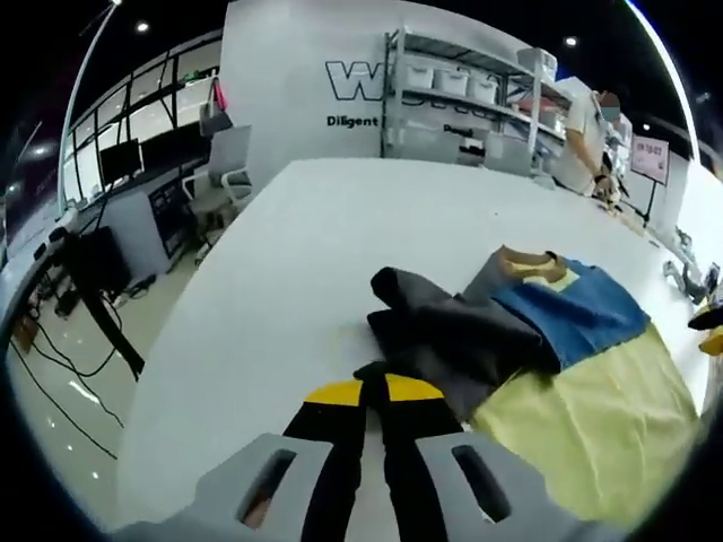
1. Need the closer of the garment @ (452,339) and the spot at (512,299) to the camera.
the garment @ (452,339)
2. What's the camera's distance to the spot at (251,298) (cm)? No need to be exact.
approx. 20 cm
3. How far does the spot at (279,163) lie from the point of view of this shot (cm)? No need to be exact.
approx. 220 cm
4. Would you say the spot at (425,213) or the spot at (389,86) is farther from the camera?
the spot at (389,86)
